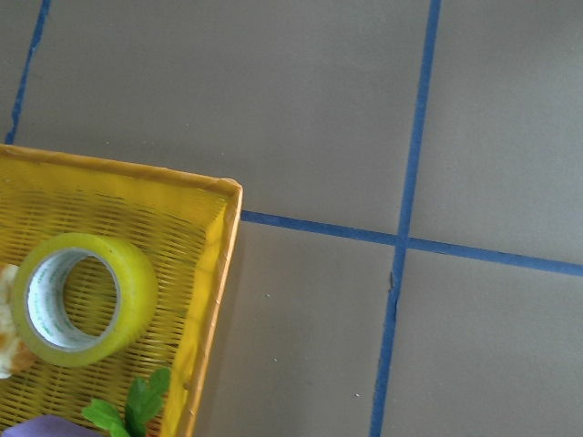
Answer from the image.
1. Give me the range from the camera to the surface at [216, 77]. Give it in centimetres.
As far as I can tell, the surface at [216, 77] is 42.3 centimeters from the camera.
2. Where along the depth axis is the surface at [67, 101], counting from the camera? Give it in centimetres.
Looking through the camera, the surface at [67, 101] is about 43.0 centimeters away.
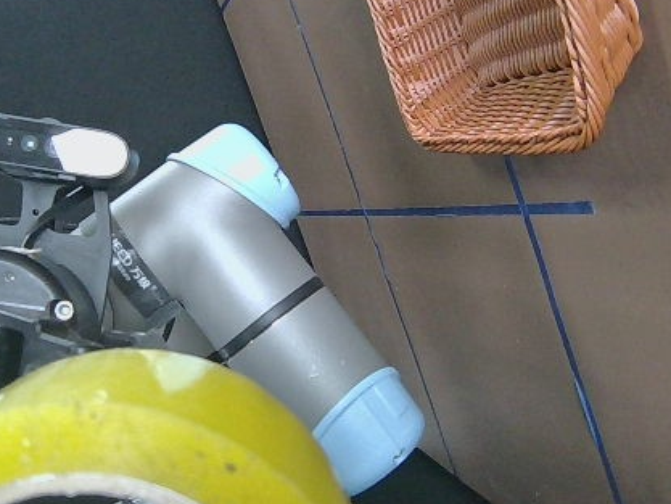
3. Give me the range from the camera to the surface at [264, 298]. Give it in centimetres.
As far as I can tell, the surface at [264, 298] is 41.1 centimeters from the camera.
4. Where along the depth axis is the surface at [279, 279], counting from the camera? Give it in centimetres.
Looking through the camera, the surface at [279, 279] is about 41.8 centimeters away.
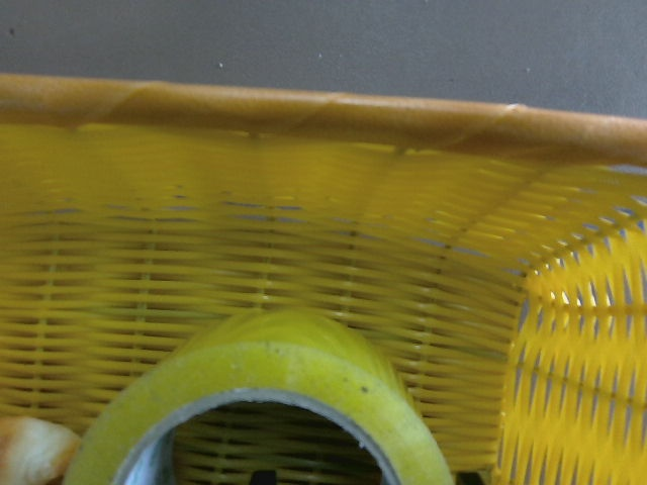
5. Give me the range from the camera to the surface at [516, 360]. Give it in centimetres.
As far as I can tell, the surface at [516, 360] is 16.9 centimeters from the camera.
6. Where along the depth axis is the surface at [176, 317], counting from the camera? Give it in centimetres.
Looking through the camera, the surface at [176, 317] is about 17.1 centimeters away.
